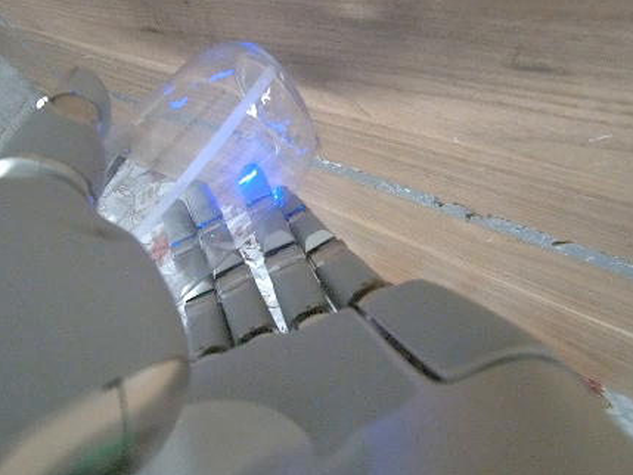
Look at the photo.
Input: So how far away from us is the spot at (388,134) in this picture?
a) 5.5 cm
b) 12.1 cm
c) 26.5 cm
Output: c
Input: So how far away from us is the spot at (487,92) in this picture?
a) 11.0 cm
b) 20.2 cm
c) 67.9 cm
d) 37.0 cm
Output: b
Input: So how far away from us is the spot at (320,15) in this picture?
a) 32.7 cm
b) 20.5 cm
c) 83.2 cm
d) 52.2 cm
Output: b
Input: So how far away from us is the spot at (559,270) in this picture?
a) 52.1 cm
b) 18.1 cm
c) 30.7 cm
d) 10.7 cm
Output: c
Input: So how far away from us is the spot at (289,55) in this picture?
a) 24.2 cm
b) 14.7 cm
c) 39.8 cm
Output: a
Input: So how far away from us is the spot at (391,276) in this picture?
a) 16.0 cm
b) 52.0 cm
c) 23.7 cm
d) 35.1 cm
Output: b
